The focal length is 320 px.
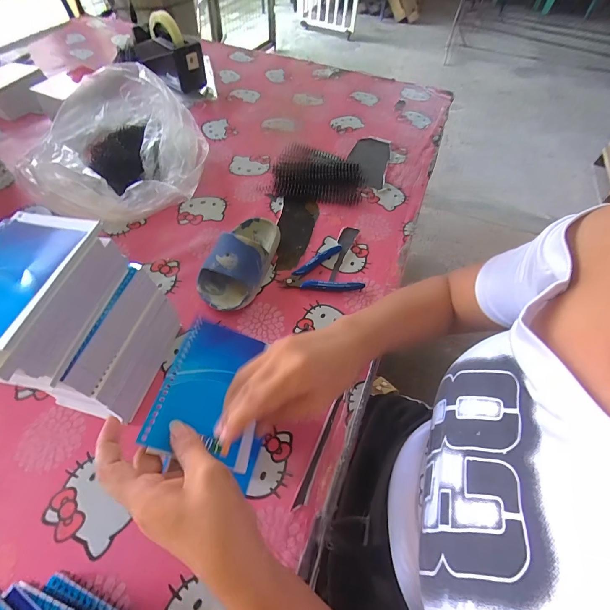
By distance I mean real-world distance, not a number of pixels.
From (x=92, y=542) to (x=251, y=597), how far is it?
192 mm

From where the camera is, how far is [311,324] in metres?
0.44

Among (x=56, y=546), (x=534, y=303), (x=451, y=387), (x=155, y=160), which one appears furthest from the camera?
(x=155, y=160)

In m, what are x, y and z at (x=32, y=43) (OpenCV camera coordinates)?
(-0.857, -0.824, 1.020)

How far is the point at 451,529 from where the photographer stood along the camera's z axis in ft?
0.66

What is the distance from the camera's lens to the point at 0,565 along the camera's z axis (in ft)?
0.94

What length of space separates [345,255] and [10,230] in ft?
1.30

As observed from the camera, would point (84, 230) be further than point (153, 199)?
No

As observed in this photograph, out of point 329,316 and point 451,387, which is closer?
point 451,387

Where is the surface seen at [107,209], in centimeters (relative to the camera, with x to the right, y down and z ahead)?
(-29.7, -14.4, 48.7)

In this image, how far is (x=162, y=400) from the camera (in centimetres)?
27.2

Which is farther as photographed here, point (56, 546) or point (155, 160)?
point (155, 160)

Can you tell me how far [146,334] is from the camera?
36.8cm

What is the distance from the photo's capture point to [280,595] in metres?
0.22

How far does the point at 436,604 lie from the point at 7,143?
0.97 m

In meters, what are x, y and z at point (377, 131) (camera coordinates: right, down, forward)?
(0.166, -0.400, 0.744)

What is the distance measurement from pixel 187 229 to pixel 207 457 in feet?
1.32

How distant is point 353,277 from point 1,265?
1.290 ft

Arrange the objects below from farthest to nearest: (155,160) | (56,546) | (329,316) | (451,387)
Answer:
1. (155,160)
2. (329,316)
3. (56,546)
4. (451,387)

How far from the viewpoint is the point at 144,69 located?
0.54 meters

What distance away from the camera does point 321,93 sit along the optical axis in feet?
2.73

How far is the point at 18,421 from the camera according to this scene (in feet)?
1.16

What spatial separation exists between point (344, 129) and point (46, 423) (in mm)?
746
